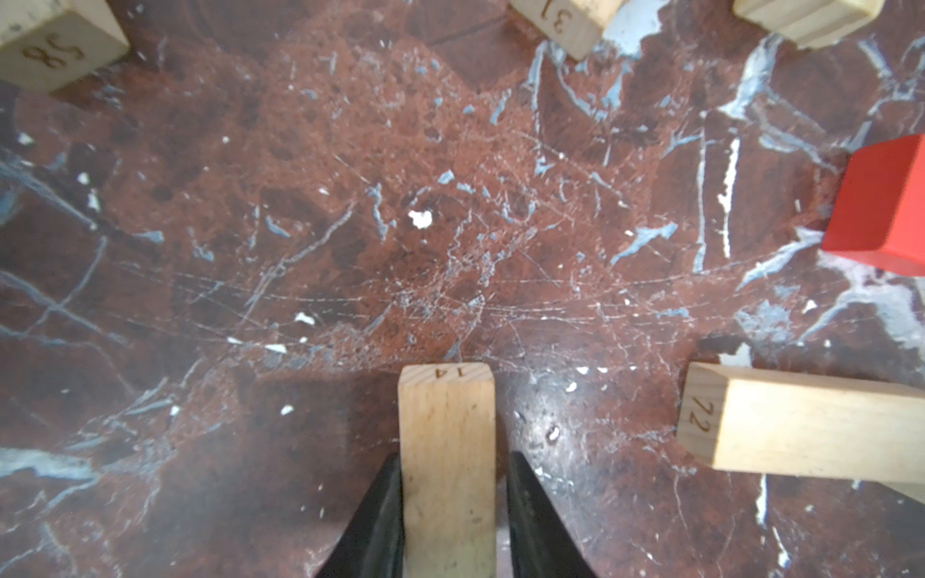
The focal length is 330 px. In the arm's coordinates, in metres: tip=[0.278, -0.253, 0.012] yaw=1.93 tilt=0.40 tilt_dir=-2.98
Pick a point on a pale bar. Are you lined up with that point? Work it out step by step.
Pale bar: at (446, 410)
Where the gripper would land: (457, 476)
Gap right in the picture ≈ -0.003 m
Gap up in the picture ≈ 0.023 m
Picture right, in the arm's axes = (cos(yaw), sin(yaw)) = (cos(1.93), sin(1.93)) = (-0.352, 0.936)
Picture up, in the arm's axes = (-sin(yaw), cos(yaw)) = (-0.936, -0.352)
Move = gap right · picture right + gap up · picture up = -0.003 · (-0.352, 0.936) + 0.023 · (-0.936, -0.352) = (-0.020, -0.011) m
Goal = tip + move = (0.278, -0.253) + (-0.020, -0.011) = (0.258, -0.264) m
Distance to move = √((-0.020)² + (-0.011)²) = 0.023 m
Lined up (within 0.02 m)? 0.023 ≥ 0.02, so no
